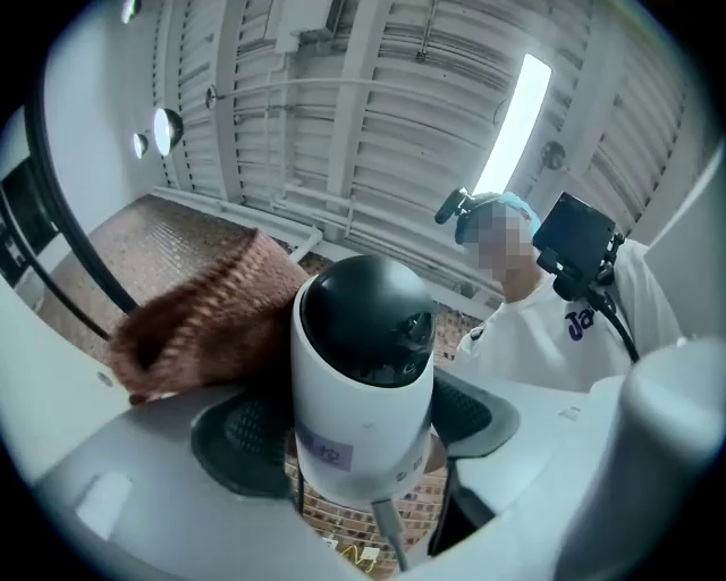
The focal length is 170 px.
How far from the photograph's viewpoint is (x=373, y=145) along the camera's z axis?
140.9 centimetres

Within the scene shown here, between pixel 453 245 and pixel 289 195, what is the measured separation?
1929mm

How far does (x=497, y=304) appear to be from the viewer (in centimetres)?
179.3

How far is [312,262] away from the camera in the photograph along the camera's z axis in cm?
168.7

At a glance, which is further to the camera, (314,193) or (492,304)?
(492,304)

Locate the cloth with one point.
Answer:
[210,319]

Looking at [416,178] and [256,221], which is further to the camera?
[256,221]

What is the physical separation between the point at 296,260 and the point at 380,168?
1.246 meters

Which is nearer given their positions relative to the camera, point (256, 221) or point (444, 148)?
point (444, 148)

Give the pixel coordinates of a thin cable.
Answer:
(389, 542)

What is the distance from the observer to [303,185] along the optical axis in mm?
1890

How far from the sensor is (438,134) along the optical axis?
1.151 m

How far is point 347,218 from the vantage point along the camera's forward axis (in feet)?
5.246

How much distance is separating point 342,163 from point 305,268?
1.035 metres

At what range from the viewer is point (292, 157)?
1.634m

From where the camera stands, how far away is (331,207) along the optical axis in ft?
5.513

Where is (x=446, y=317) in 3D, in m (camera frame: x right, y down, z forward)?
(0.818, 0.303, 1.549)

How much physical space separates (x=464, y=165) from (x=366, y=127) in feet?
3.242

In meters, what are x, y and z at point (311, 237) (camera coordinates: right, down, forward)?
(-0.511, -0.489, 1.663)

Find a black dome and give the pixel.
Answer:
[365,317]
